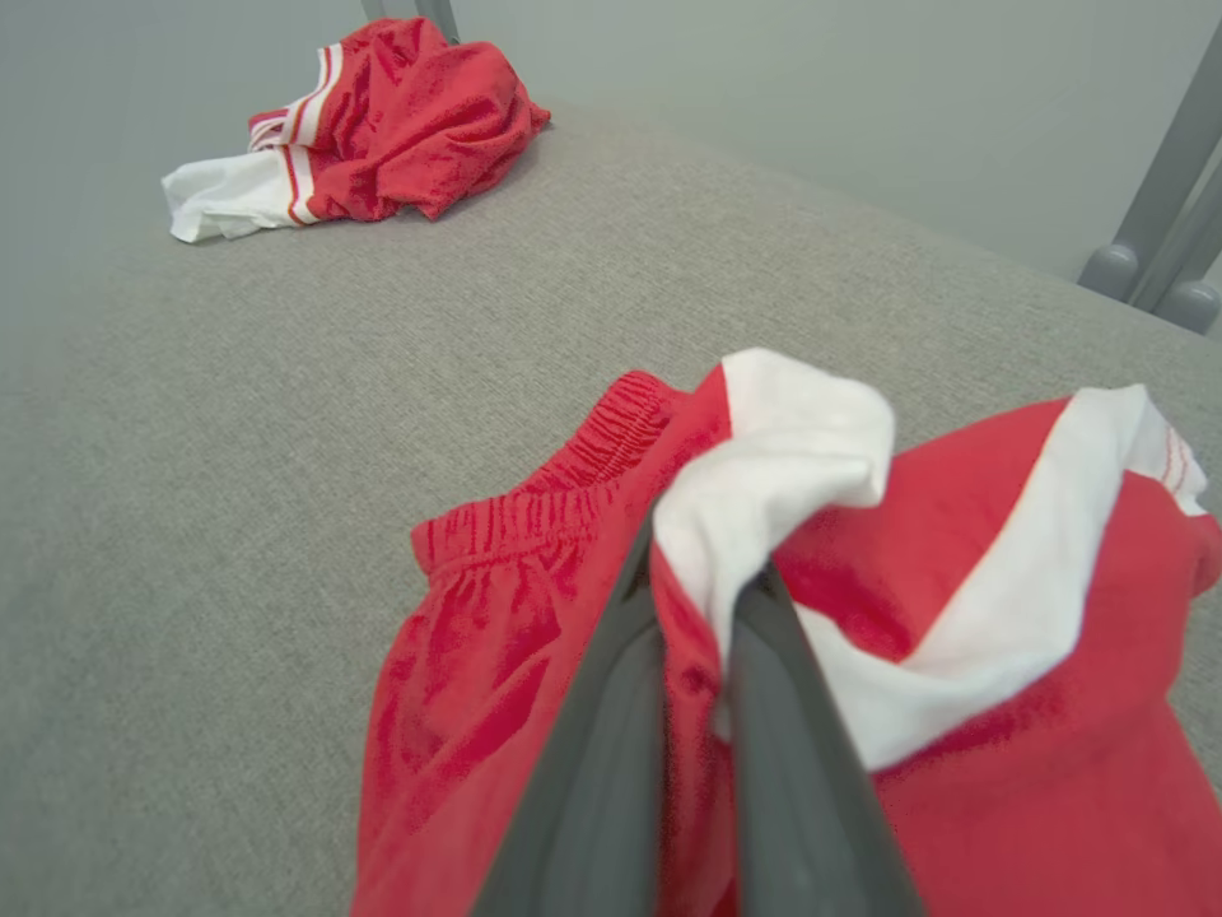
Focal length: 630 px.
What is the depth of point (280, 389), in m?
0.271
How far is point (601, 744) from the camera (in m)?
0.062
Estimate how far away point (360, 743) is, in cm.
17.8
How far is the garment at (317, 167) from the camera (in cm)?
37.1
